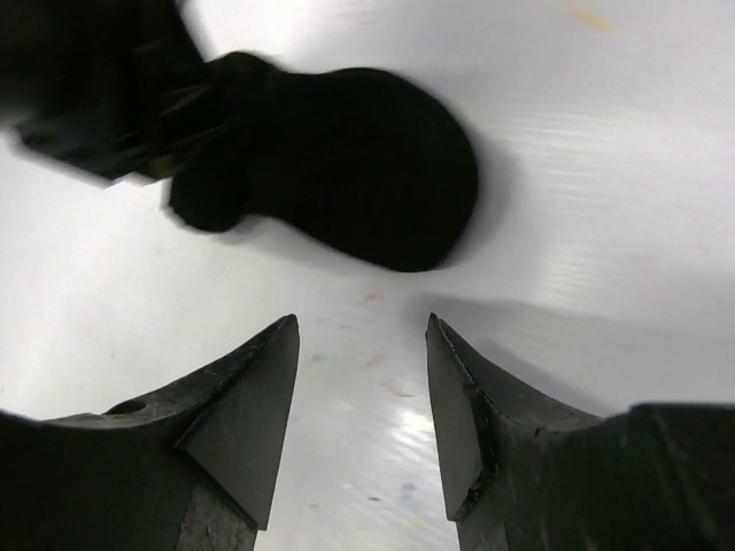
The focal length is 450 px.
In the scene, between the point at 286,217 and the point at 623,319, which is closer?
the point at 623,319

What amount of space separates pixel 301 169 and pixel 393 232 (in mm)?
65

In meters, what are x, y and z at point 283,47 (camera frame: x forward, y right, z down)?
(0.248, -0.052, -0.125)

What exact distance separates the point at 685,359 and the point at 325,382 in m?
0.135

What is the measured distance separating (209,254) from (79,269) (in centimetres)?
15.1

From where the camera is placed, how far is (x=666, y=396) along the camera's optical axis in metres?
0.133

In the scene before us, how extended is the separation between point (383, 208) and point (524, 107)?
0.067 m

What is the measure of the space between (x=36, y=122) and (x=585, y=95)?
18.4 cm

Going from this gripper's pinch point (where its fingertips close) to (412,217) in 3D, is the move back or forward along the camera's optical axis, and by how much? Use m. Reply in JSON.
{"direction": "forward", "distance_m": 0.033}

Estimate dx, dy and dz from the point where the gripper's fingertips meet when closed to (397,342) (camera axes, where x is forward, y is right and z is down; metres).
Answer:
(0.034, 0.014, 0.010)

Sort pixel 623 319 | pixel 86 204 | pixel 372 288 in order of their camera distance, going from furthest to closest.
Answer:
pixel 86 204
pixel 372 288
pixel 623 319

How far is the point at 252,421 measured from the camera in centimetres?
9.6

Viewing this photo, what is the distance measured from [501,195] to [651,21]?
7.4 cm

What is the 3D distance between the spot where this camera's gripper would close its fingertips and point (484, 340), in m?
0.048

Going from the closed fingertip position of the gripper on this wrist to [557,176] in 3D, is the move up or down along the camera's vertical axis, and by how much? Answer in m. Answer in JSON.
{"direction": "up", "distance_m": 0.053}

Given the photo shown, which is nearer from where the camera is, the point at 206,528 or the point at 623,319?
the point at 206,528

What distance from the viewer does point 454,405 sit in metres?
0.094

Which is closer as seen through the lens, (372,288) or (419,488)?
(419,488)

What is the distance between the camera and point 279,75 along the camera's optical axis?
240 mm

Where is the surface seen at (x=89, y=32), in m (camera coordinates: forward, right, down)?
(0.133, -0.086, -0.072)

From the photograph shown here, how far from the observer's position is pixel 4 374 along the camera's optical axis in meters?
0.381

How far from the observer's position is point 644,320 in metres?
0.138

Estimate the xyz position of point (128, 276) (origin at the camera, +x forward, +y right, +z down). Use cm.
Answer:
(29.9, -16.6, 0.2)

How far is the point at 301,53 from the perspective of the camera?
0.785 ft

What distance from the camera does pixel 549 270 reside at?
15.6 centimetres

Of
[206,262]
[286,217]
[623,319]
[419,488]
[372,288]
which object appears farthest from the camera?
[206,262]

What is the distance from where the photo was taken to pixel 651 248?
14.0cm
